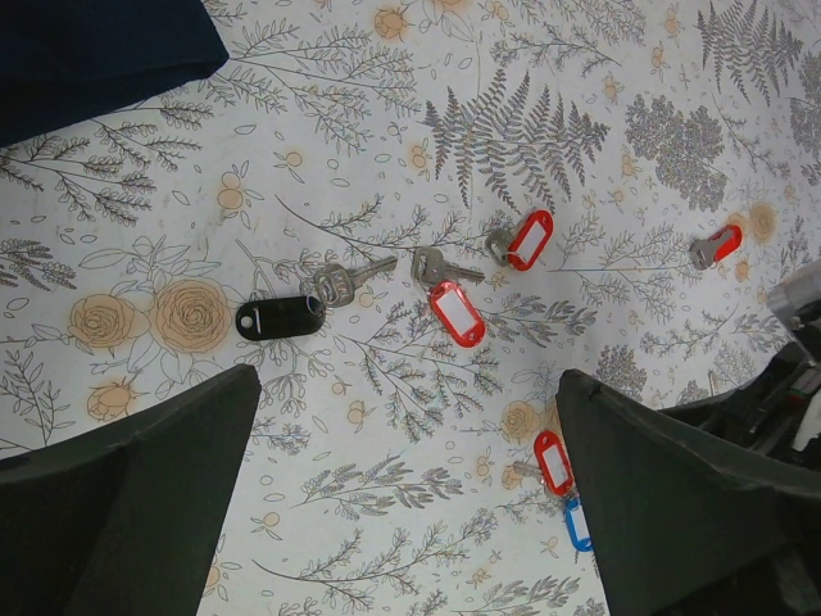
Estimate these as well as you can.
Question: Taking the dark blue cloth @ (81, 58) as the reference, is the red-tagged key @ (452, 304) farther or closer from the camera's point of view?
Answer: Farther

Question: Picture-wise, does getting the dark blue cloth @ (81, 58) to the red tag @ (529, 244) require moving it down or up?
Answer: Down

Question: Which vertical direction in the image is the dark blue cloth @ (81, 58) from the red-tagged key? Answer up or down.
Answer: Up

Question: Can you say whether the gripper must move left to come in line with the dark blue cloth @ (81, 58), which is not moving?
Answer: Yep

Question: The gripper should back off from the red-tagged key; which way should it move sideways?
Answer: Left

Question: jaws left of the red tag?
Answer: Yep

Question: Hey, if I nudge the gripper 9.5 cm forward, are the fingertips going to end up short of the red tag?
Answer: Yep

